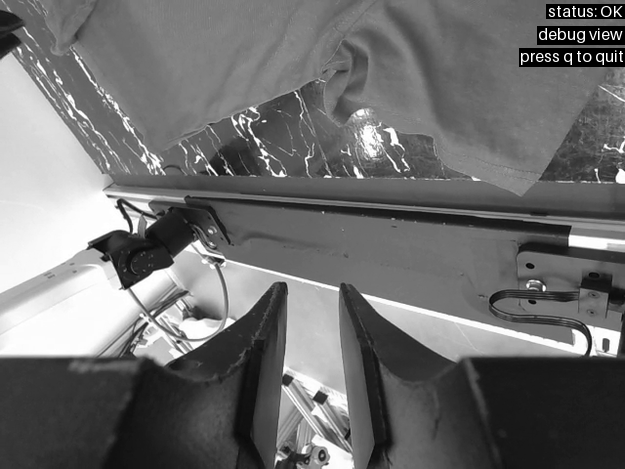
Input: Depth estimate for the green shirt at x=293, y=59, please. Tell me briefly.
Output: Measured from the camera, the green shirt at x=293, y=59 is 29.4 centimetres away.
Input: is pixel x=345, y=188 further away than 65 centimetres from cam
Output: no
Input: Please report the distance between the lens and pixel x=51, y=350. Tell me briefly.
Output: Relative to the camera, pixel x=51, y=350 sits at a depth of 78.9 centimetres.
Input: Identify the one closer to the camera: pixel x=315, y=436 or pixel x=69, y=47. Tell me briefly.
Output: Between pixel x=315, y=436 and pixel x=69, y=47, the one that comes first in depth is pixel x=69, y=47.
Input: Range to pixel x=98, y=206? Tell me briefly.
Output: Pixel x=98, y=206 is at a depth of 82.1 centimetres.
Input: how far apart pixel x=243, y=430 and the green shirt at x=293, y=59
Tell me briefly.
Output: As the crow flies, pixel x=243, y=430 to the green shirt at x=293, y=59 is 28.8 centimetres.
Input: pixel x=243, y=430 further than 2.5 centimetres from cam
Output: yes
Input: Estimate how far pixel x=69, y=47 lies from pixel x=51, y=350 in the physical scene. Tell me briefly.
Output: The segment joining pixel x=51, y=350 and pixel x=69, y=47 has a length of 61.5 centimetres.
